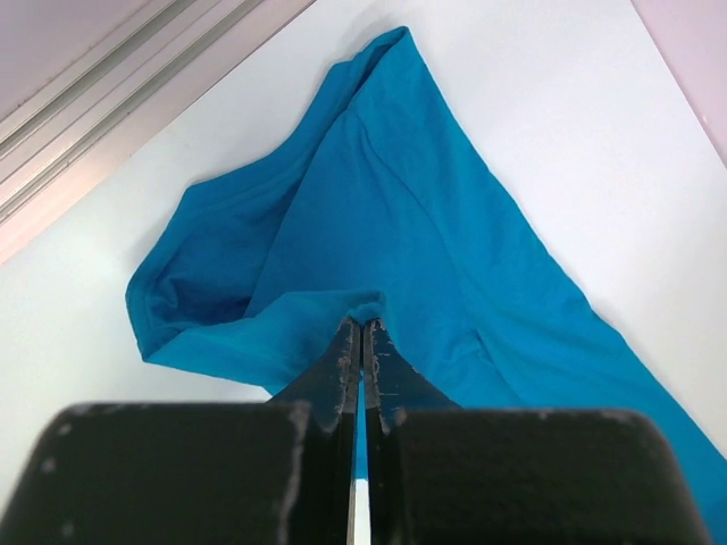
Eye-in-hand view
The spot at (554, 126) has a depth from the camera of 0.375 meters.
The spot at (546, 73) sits 0.370 meters from the camera.
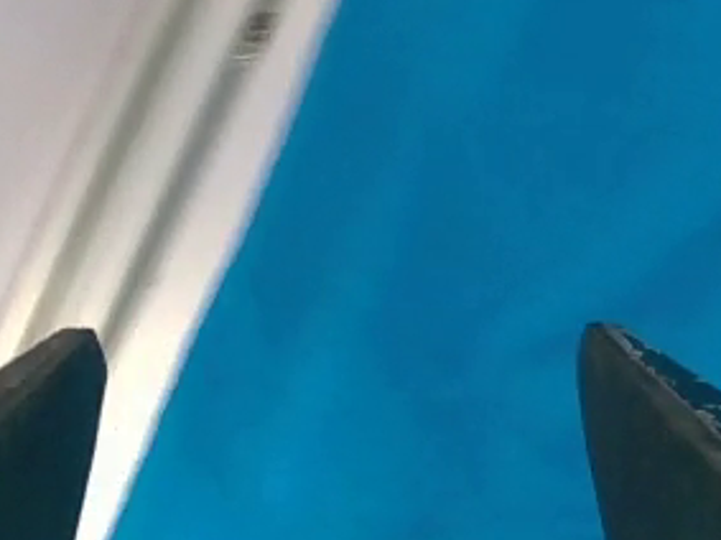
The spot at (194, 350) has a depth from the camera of 0.247 meters.
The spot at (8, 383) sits 0.120 meters from the camera.
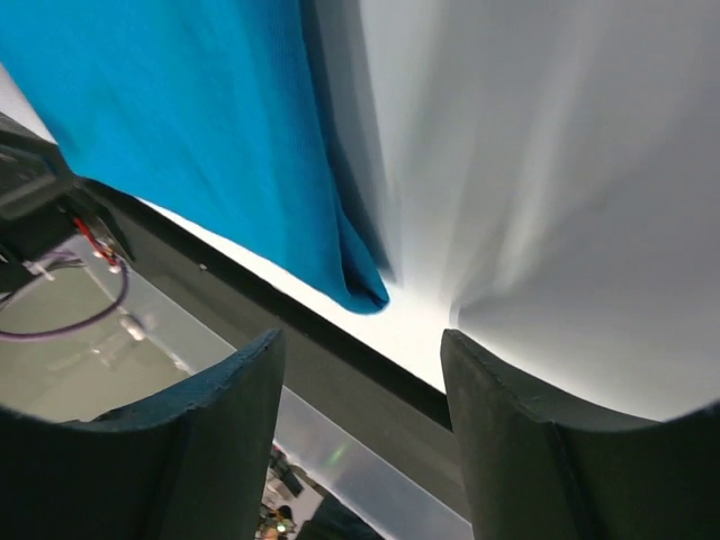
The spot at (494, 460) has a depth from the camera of 0.095 meters.
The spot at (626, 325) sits 0.121 meters from the camera.
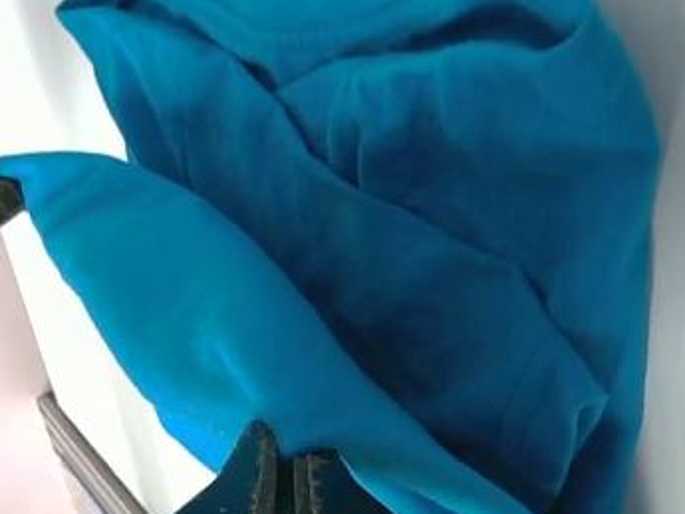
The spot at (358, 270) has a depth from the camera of 0.239 meters.
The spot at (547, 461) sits 0.210 meters from the camera.
